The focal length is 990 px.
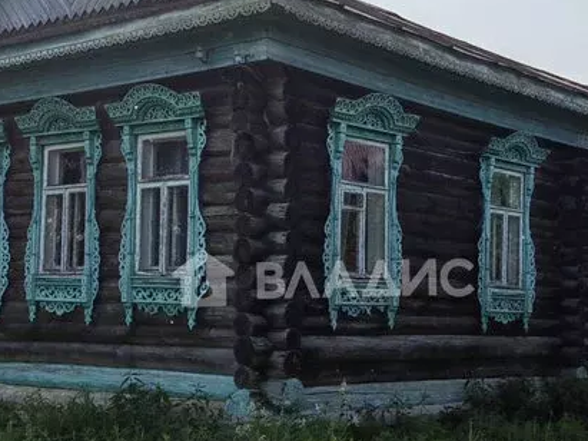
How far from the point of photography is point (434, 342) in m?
10.1

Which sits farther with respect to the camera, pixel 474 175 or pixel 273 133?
pixel 474 175

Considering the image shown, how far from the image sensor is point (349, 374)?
9.20 meters

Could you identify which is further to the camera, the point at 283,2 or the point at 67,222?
the point at 67,222

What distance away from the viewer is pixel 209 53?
8902 mm

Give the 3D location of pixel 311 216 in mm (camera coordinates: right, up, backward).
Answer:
(158, 28, -8969)

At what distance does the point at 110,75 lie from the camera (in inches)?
386

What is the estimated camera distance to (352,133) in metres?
9.43

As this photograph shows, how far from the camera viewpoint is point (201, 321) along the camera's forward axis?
8.91 metres

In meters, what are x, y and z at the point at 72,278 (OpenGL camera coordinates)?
(-2.21, -0.58, -9.93)

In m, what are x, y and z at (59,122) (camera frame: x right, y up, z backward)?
(-2.40, 1.00, -10.30)

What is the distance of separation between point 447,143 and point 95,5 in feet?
12.9

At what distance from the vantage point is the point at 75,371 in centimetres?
984

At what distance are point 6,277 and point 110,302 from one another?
165 centimetres

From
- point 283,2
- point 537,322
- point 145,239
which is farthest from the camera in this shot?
point 537,322

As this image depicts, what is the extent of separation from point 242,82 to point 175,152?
122 cm

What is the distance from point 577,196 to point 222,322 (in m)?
5.71

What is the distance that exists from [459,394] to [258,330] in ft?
9.70

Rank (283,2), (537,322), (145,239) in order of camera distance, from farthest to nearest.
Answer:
(537,322) > (145,239) > (283,2)

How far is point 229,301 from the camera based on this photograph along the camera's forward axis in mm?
8620

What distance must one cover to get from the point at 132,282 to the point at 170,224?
0.67 meters

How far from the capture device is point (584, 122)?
12.6 meters
